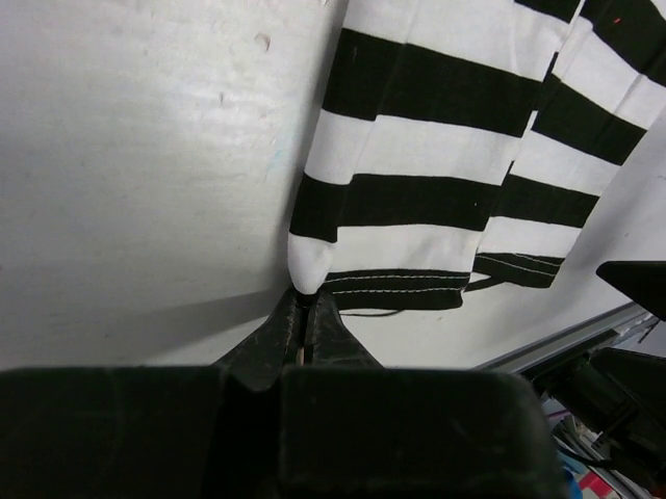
What's the depth to the spot at pixel (256,317)?
It's 14.3 centimetres away.
Can you measure the spot at pixel (262,295) to the spot at pixel (359,255)?
Looks like 3.7 centimetres.
Find the distance between the spot at pixel (164,261) and the camera.
Depth: 11.1 centimetres.
For the spot at pixel (359,255) and the spot at pixel (290,78), which is farther from the camera?
I'd go with the spot at pixel (359,255).
the depth at the spot at pixel (413,201)?
Looks like 14.4 centimetres.
the depth at the spot at pixel (541,273)?
Roughly 24.0 centimetres.
